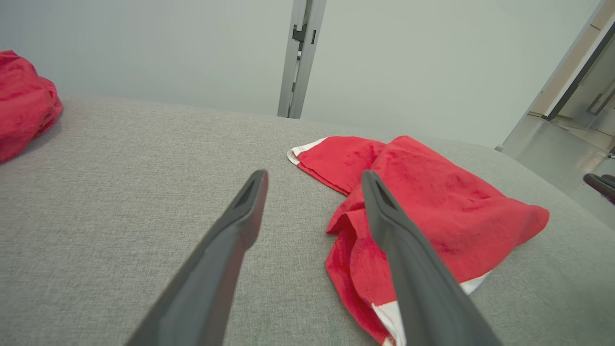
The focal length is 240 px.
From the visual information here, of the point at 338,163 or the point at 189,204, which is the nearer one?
the point at 189,204

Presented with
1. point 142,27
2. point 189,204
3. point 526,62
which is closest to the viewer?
point 189,204

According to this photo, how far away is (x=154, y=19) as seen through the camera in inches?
21.04

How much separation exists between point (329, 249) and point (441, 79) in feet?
2.62

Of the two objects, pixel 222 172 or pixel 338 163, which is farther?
pixel 338 163

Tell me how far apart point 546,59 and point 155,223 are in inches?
49.00

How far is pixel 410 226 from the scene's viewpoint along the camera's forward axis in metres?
0.08

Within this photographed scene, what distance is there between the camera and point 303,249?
0.21 m

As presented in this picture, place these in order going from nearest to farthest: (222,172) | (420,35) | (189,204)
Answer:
(189,204)
(222,172)
(420,35)

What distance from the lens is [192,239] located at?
191 mm

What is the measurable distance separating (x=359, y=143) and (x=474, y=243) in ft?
0.61

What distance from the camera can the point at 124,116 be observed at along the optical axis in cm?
32.0

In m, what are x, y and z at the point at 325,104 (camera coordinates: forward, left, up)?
(0.748, -0.056, 0.198)

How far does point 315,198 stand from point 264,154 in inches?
3.72

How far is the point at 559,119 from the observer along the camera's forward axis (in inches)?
133.43

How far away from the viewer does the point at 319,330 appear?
0.16m

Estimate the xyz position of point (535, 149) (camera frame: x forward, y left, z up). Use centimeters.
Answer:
(229.6, -232.6, 17.5)

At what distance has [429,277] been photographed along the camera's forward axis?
0.06m

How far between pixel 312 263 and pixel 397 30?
2.311 feet

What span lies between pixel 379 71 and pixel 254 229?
2.453 ft

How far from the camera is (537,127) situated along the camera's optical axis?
2.98 meters

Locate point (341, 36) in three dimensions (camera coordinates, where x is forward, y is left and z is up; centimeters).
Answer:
(64.1, -9.4, 36.0)
